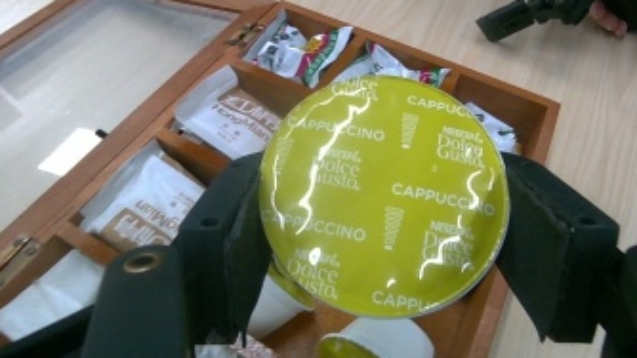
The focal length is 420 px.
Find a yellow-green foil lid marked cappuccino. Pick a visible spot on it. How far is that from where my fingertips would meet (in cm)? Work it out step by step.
Where the fingertips would meet: at (375, 183), depth ≈ 11.4 cm
Yellow-green foil lid marked cappuccino: at (386, 189), depth ≈ 8.4 cm
Forward = object depth - fingertip depth = 8.4 - 11.4 = -3.0 cm
Right of the fingertips ≈ 0.0 cm
Down from the fingertips ≈ -0.1 cm
Distance = √(forward² + right² + down²) = √((-3.0)² + 0.0² + (-0.1)²) = 3.0 cm
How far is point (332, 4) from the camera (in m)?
0.372
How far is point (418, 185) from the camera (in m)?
0.084
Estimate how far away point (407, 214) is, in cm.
8.3
